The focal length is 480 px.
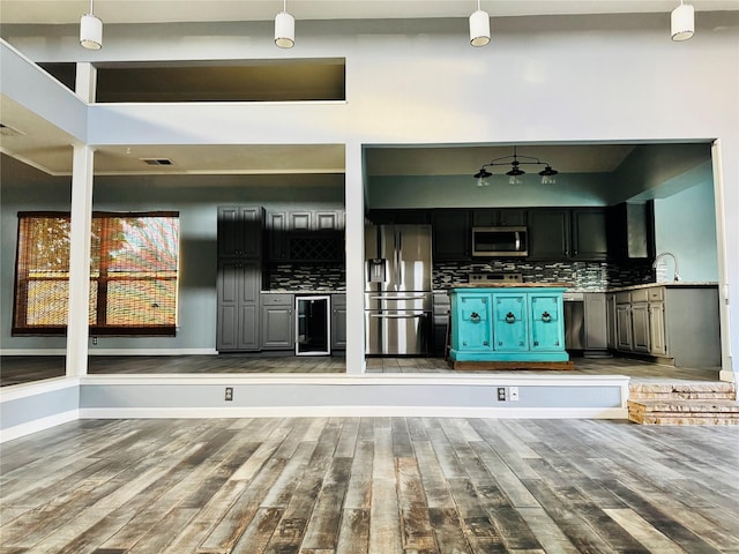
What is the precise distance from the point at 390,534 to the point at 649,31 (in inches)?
184

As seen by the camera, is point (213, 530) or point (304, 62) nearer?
point (213, 530)

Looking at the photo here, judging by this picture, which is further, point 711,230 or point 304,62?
point 711,230

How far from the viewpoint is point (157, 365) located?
5770mm

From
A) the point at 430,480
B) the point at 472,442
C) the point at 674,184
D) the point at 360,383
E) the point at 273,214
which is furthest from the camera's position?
the point at 273,214

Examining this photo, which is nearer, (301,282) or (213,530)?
(213,530)

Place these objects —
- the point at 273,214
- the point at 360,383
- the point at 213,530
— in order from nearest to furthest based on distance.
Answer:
the point at 213,530 → the point at 360,383 → the point at 273,214

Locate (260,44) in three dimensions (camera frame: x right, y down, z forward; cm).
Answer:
(-101, -215, 444)

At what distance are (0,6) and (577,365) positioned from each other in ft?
22.0

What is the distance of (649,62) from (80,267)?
539 cm

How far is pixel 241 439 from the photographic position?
3.41 meters

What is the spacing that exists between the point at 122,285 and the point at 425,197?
481cm

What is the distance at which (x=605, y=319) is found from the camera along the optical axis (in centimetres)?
687

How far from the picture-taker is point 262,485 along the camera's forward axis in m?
2.44

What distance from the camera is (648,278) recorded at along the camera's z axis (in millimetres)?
6898

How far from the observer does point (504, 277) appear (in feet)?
24.3

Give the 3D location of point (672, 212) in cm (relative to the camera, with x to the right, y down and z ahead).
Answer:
(421, -89, 668)

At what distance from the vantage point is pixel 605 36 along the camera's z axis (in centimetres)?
430

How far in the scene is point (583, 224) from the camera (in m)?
7.20

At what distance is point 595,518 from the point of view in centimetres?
202

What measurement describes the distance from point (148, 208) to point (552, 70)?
5.99 metres

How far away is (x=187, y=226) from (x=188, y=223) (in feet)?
0.19

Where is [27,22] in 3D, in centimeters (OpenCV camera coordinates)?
(-317, -236, 446)
